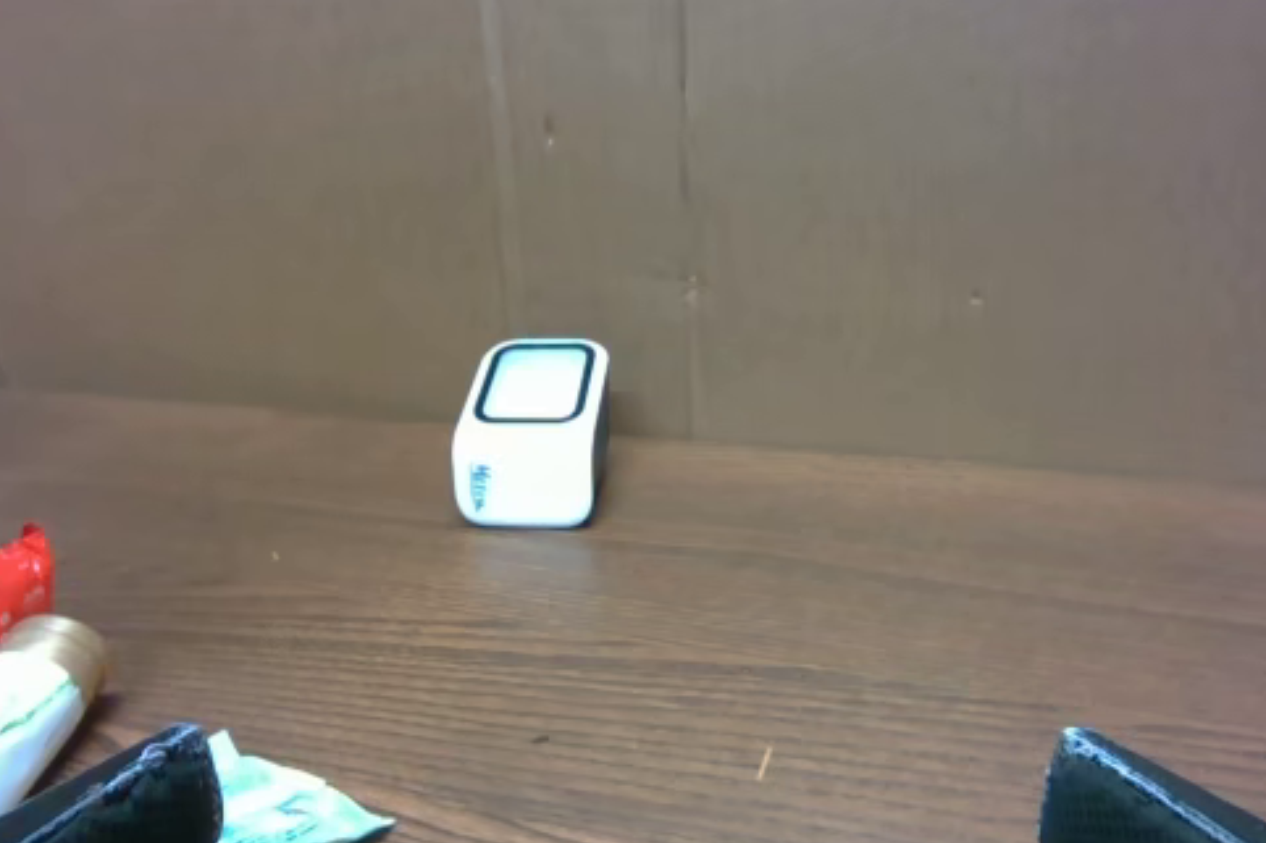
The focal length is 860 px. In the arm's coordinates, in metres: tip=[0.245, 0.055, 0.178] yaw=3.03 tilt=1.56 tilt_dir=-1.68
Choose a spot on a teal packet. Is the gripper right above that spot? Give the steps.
Teal packet: at (298, 820)
Spot straight below the gripper: below the image
Gap right in the image ≈ -0.125 m
Gap up in the image ≈ 0.149 m
Image right, in the arm's axes = (cos(yaw), sin(yaw)) = (cos(3.03), sin(3.03)) = (-0.994, 0.111)
Image up, in the arm's axes = (-sin(yaw), cos(yaw)) = (-0.111, -0.994)
Move = gap right * image right + gap up * image up = -0.125 * (-0.994, 0.111) + 0.149 * (-0.111, -0.994) = (0.108, -0.162) m
New position = tip + move = (0.245, 0.055) + (0.108, -0.162) = (0.353, -0.107) m
Distance to move = sqrt(0.108^2 + (-0.162)^2) = 0.195 m
Lined up (within 0.02 m)? 0.195 >= 0.02, so no
